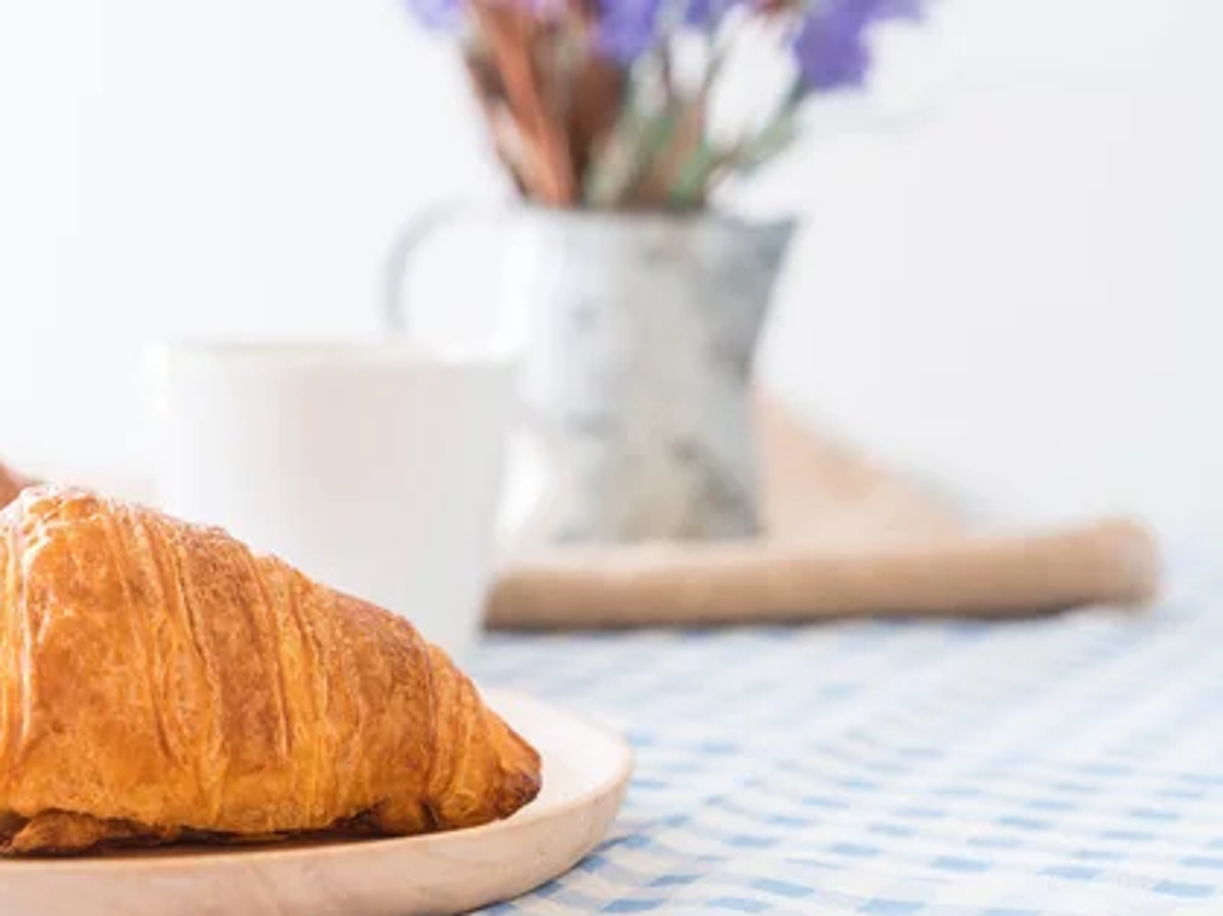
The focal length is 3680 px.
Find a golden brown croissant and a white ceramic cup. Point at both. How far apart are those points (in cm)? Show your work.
Golden brown croissant: pixel (86, 707), depth ≈ 60.4 cm
White ceramic cup: pixel (348, 465), depth ≈ 80.4 cm
Difference across the image ≈ 6.3 cm
Depth difference = 80.4 - 60.4 = 20.0 cm
Total distance = √(difference across the image² + depth difference²) = √(6.3² + 20.0²) = 21.0 cm
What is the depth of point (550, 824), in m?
0.631
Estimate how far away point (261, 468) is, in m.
0.807
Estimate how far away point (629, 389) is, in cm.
96.8
